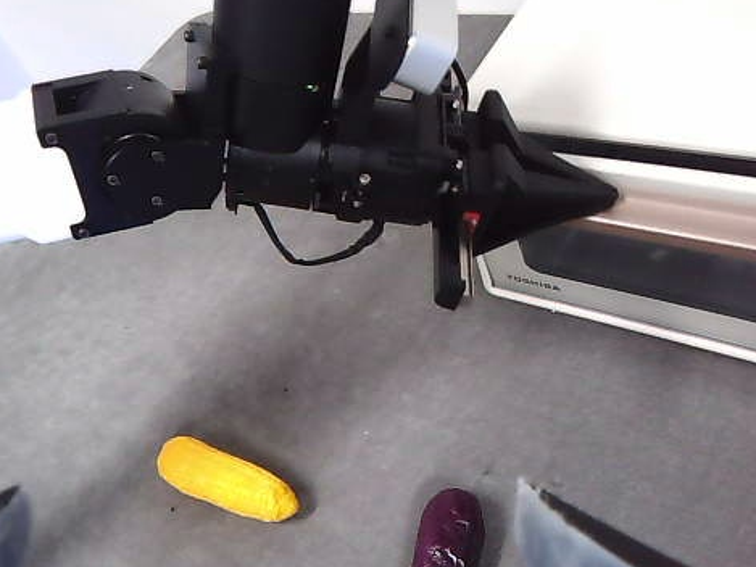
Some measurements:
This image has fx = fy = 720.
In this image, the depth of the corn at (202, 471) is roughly 57.1 cm.
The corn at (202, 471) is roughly 4.1 cm across.
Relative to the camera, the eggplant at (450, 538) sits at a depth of 46.8 cm.
